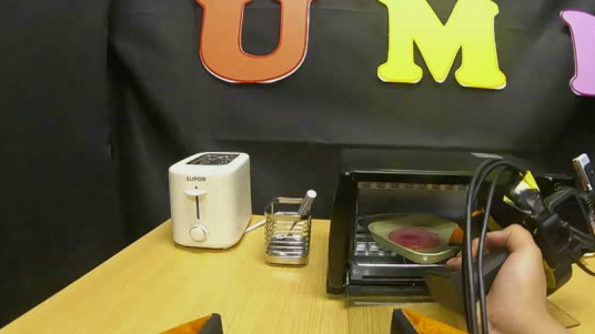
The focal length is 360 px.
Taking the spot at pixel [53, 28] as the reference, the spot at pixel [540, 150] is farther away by 18.9 centimetres.
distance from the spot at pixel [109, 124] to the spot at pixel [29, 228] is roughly 33.7 centimetres
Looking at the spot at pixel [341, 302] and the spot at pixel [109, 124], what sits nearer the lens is the spot at pixel [341, 302].
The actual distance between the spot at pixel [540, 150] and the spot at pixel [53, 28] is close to 118.1 centimetres.
